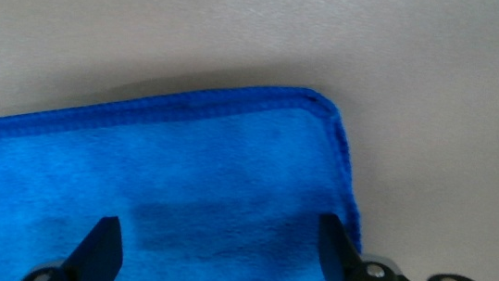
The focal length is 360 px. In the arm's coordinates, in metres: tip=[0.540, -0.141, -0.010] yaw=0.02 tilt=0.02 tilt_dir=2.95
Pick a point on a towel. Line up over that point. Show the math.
Towel: pixel (218, 180)
Spot straight below the gripper: (220, 224)
Error right in the picture ≈ -0.001 m
Error up in the picture ≈ 0.023 m
Picture right, in the arm's axes = (cos(yaw), sin(yaw)) = (cos(0.02), sin(0.02)) = (1.000, 0.020)
Picture up, in the arm's axes = (-sin(yaw), cos(yaw)) = (-0.020, 1.000)
Move = error right × picture right + error up × picture up = -0.001 × (1.000, 0.020) + 0.023 × (-0.020, 1.000) = (-0.001, 0.023) m
Target = tip + move = (0.540, -0.141) + (-0.001, 0.023) = (0.539, -0.118) m
Distance to move = √((-0.001)² + 0.023²) = 0.023 m
Lined up before the move (within 0.02 m)? 0.023 ≥ 0.02, so no
